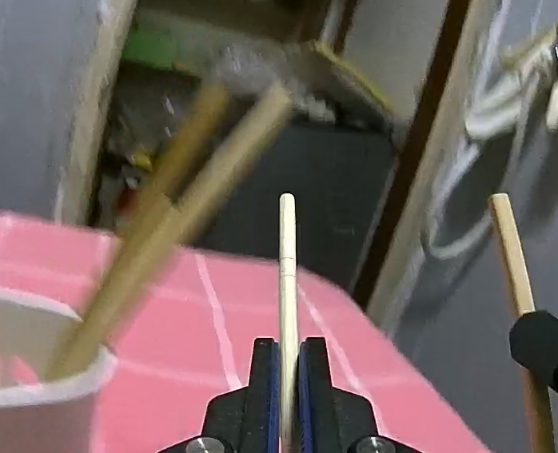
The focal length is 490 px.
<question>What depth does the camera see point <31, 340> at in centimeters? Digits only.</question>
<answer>17.4</answer>
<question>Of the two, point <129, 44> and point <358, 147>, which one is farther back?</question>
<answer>point <129, 44></answer>
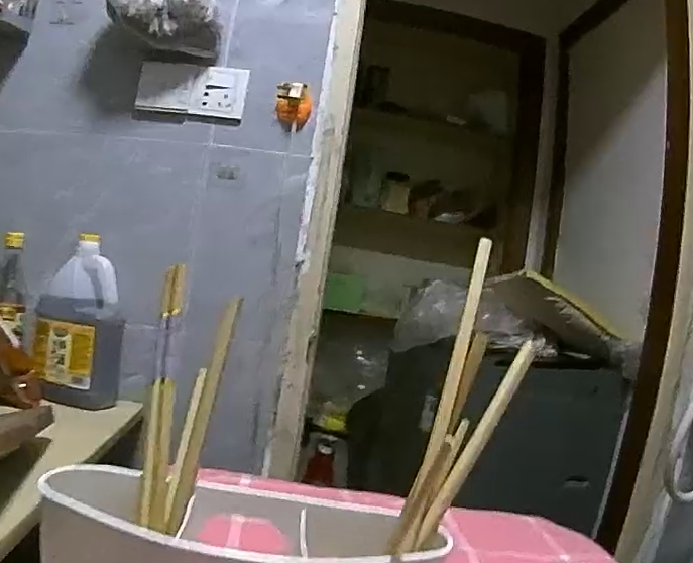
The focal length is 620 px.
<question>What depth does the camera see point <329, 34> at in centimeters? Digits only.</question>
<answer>97.2</answer>
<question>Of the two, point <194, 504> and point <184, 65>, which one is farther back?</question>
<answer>point <184, 65></answer>
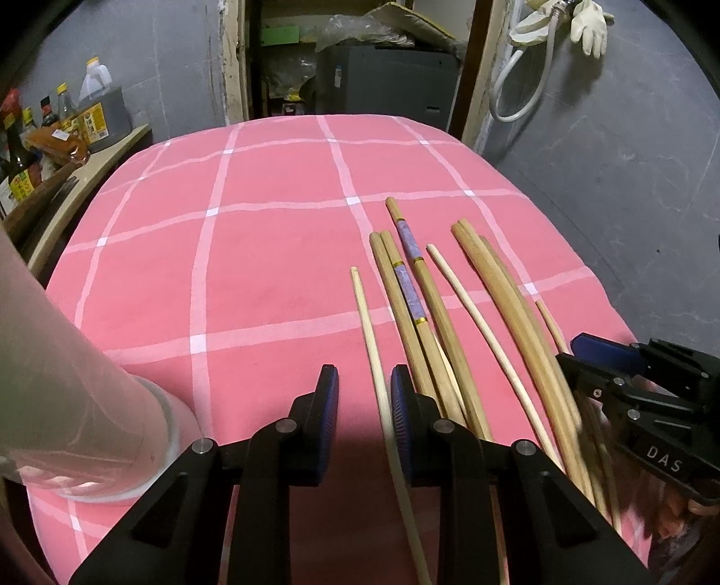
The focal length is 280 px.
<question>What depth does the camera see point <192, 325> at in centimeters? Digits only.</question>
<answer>12.8</answer>
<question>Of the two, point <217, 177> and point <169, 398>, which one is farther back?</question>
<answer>point <217, 177></answer>
